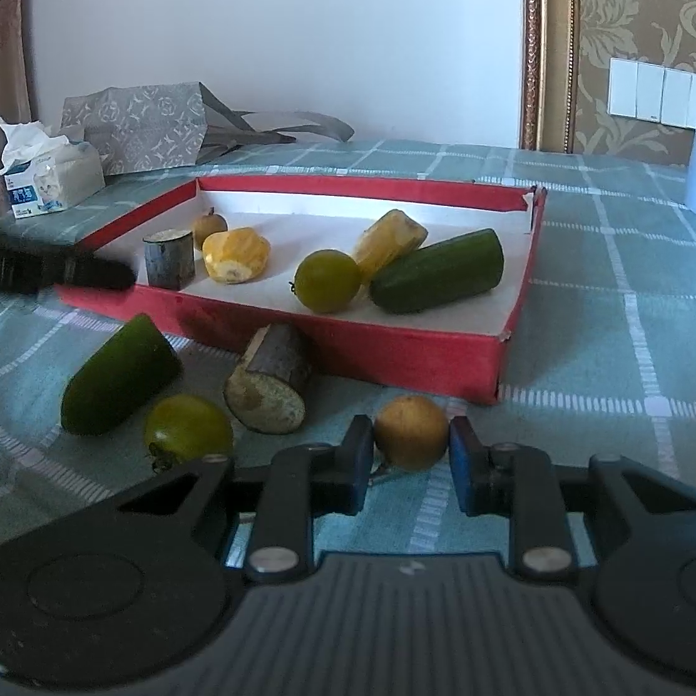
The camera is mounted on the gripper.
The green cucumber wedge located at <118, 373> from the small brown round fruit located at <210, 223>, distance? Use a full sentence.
The Euclidean distance from the green cucumber wedge to the small brown round fruit located at <210, 223> measures 169 millimetres.
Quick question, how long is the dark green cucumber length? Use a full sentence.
A ruler laid along the dark green cucumber length would read about 77 millimetres.
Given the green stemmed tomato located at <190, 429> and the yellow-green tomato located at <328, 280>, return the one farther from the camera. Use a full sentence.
Comparing the yellow-green tomato located at <328, 280> and the green stemmed tomato located at <190, 429>, the more distant object is the yellow-green tomato.
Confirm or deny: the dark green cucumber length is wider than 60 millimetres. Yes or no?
no
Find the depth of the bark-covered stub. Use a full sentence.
Judging by eye, the bark-covered stub is 272 millimetres from the camera.
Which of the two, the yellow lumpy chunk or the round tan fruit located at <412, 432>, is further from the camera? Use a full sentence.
Of the yellow lumpy chunk and the round tan fruit located at <412, 432>, the camera is farther from the yellow lumpy chunk.
